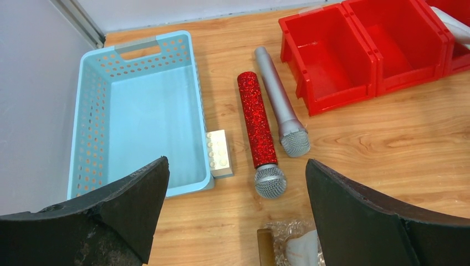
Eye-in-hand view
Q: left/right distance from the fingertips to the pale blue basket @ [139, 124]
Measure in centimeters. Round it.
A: left 20 cm
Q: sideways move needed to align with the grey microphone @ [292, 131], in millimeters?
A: right 86 mm
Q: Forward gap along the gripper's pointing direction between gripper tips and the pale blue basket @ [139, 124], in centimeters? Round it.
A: 23 cm
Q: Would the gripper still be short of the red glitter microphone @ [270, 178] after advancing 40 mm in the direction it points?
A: yes
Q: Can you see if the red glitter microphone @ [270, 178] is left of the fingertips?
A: no
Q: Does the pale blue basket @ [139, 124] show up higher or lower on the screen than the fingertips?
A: higher
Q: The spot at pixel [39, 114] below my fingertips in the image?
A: no
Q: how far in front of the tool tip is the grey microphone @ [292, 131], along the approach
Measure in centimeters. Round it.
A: 16 cm
